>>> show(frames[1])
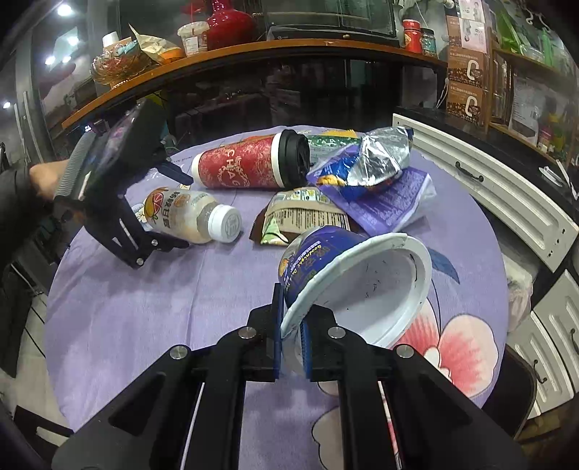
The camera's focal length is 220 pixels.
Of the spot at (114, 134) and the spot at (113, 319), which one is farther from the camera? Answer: spot at (113, 319)
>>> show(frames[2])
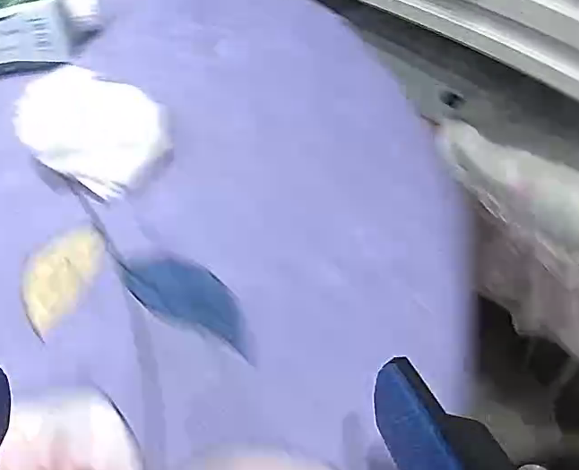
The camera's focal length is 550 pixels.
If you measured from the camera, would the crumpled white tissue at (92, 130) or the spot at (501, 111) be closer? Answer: crumpled white tissue at (92, 130)
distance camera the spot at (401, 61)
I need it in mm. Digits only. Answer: 825
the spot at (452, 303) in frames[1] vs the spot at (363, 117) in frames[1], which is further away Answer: spot at (363, 117) in frames[1]
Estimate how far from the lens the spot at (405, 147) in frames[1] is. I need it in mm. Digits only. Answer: 211
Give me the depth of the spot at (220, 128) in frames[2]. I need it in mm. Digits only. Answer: 255
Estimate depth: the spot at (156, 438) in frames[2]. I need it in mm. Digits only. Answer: 154
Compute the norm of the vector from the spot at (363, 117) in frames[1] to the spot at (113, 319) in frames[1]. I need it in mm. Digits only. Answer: 1690
